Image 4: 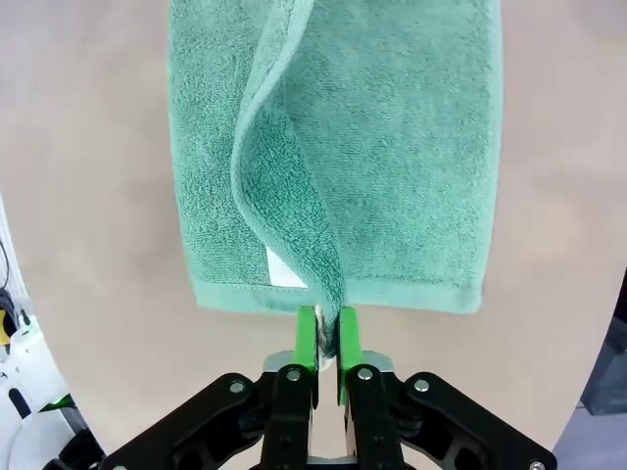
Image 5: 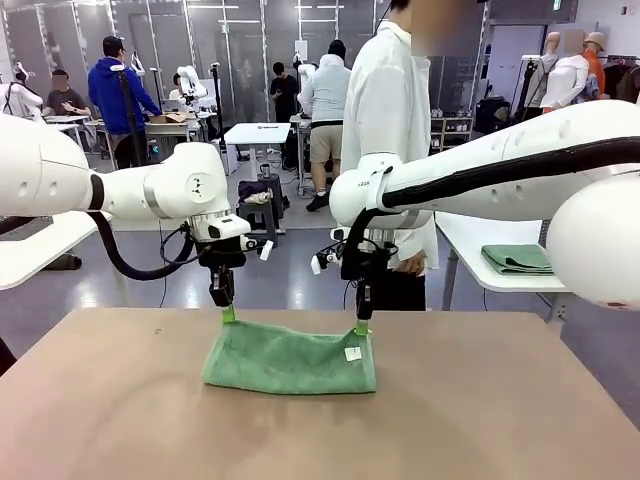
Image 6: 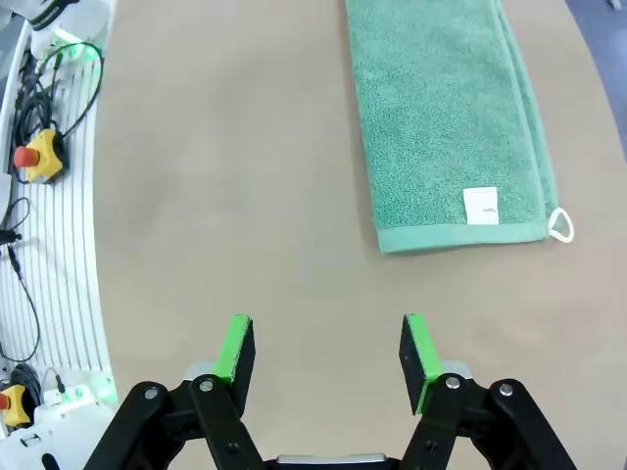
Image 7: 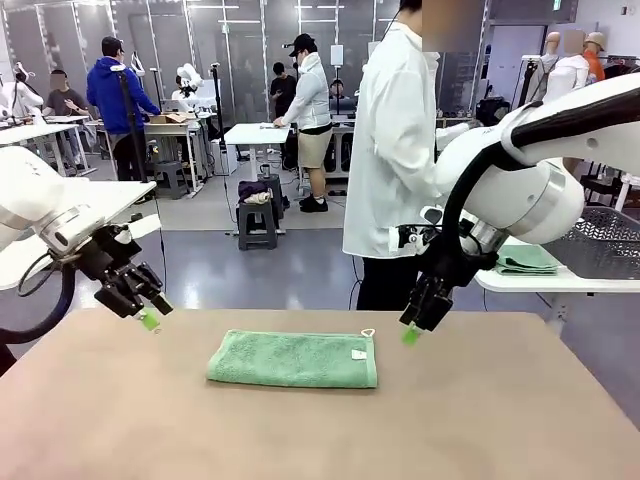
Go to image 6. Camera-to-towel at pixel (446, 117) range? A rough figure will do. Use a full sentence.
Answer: The towel at pixel (446, 117) is at a depth of 12 inches.
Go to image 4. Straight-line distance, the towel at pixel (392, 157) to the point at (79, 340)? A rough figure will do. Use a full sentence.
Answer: Measured point to point, the towel at pixel (392, 157) and the point at (79, 340) are 15 inches apart.
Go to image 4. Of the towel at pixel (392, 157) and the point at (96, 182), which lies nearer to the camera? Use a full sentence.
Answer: Measured from the camera, the closer of the towel at pixel (392, 157) and the point at (96, 182) is the towel at pixel (392, 157).
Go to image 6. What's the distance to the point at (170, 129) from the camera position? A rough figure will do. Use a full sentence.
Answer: The point at (170, 129) appears at a camera distance of 14 inches.
